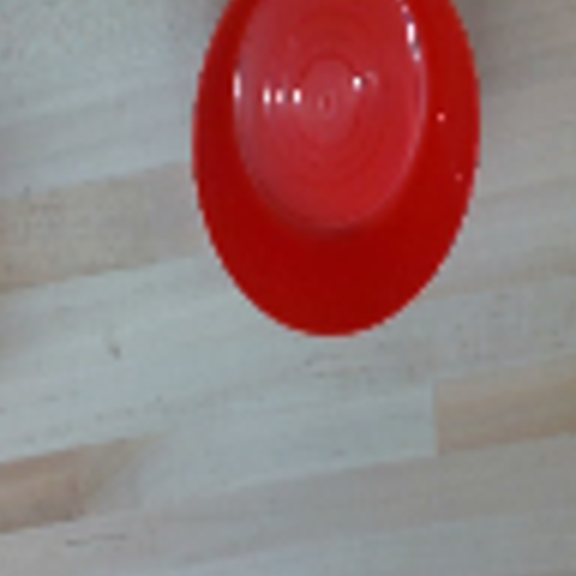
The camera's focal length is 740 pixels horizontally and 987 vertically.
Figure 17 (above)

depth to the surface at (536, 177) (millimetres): 344
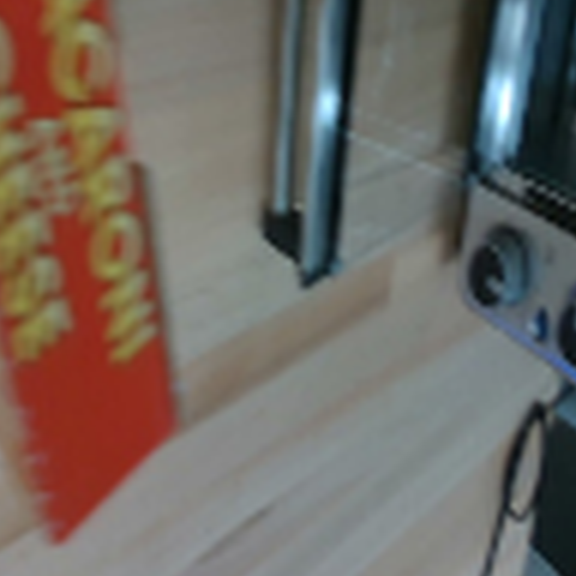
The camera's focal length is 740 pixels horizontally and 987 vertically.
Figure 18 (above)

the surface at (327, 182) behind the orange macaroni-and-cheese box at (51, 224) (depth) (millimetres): 232
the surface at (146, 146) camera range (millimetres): 340
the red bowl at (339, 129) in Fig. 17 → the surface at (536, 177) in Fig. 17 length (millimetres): 93
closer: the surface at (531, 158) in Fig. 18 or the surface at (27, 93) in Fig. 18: surface at (27, 93) in Fig. 18
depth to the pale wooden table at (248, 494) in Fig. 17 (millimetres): 403
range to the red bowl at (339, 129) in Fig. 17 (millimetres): 333
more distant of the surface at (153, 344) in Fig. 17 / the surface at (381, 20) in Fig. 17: surface at (153, 344) in Fig. 17
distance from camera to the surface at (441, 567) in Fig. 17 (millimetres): 424
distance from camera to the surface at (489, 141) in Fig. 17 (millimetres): 339
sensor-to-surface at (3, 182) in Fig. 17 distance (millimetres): 343
